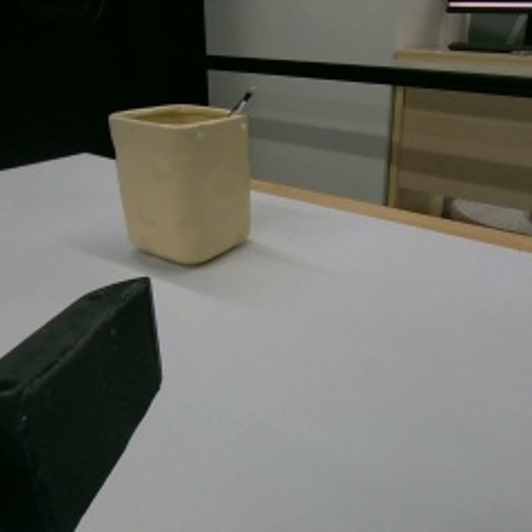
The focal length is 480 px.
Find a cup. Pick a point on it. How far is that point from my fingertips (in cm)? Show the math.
Where the fingertips would meet: at (374, 293), depth ≈ 11.2 cm
Cup: at (182, 142), depth ≈ 33.0 cm
Forward = object depth - fingertip depth = 33.0 - 11.2 = 21.8 cm
Right of the fingertips ≈ -11.4 cm
Down from the fingertips ≈ -9.1 cm
Distance = √(forward² + right² + down²) = √(21.8² + (-11.4)² + (-9.1)²) = 26.2 cm
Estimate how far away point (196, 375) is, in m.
0.261
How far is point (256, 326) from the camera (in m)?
0.305
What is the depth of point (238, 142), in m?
0.371
